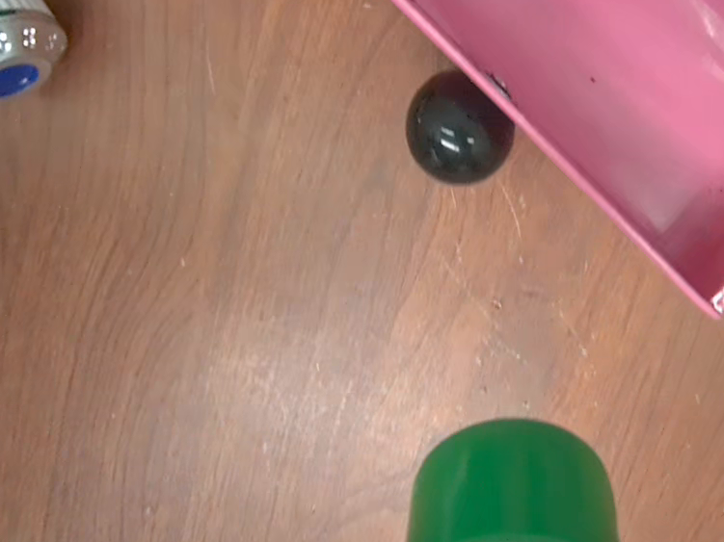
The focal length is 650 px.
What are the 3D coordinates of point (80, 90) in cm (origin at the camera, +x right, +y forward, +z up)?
(-8.7, 23.9, 5.6)

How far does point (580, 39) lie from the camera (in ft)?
0.65

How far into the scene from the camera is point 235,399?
0.839ft

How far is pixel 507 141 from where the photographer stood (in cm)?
19.0

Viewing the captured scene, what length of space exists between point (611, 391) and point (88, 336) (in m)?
0.19

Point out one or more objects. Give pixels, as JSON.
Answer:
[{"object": "green jar", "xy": [510, 517]}]

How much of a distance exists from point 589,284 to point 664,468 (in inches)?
2.90

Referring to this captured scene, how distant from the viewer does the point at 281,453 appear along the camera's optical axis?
257 mm

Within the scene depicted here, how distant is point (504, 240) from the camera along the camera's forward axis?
22.0cm

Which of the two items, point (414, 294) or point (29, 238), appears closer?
point (414, 294)

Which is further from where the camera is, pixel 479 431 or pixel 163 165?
pixel 163 165

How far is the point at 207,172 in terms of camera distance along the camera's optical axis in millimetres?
237

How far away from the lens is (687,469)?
0.23m

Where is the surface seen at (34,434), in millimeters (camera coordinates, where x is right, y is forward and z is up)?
(-112, 274, -54)

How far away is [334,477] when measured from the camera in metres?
0.26

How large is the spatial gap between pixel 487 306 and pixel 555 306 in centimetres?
2.4

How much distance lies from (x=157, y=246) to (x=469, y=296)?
10.8 centimetres
